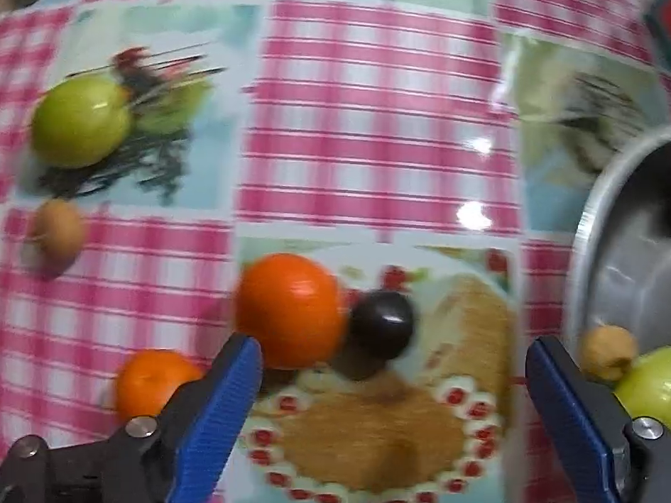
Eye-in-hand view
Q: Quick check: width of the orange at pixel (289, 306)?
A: 0.035 m
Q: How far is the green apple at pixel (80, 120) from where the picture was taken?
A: 0.137 m
